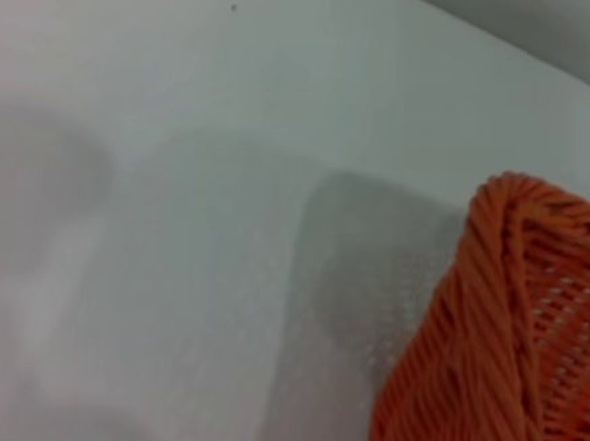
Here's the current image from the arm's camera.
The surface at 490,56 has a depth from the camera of 41.4 cm.
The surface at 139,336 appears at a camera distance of 26.9 cm.
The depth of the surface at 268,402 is 28.1 cm.
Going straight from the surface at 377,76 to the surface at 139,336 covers 16.9 cm.
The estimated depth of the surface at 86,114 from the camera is 29.4 cm.
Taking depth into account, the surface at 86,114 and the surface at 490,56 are 21.6 cm apart.
